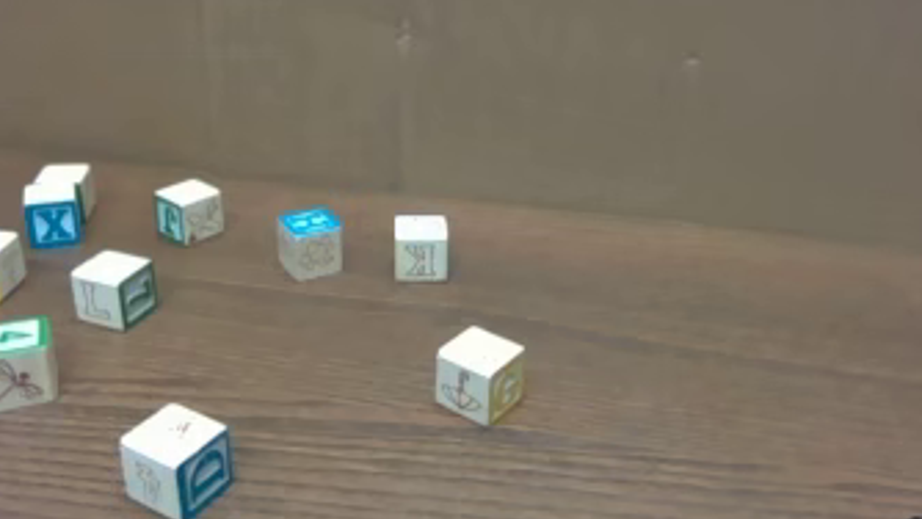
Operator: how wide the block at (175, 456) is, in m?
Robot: About 0.044 metres.
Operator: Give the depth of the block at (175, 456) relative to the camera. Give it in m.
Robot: About 0.341 metres.
